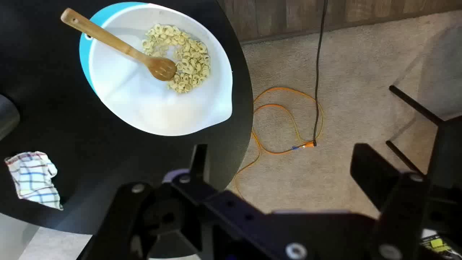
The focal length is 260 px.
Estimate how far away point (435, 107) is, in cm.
164.9
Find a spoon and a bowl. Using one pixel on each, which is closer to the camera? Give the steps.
Spoon: pixel (119, 45), depth ≈ 53.0 cm
Bowl: pixel (162, 112), depth ≈ 66.1 cm
Comparison: 53.0 < 66.1
Closer: spoon
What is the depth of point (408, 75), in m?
1.528
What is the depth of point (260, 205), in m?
2.059
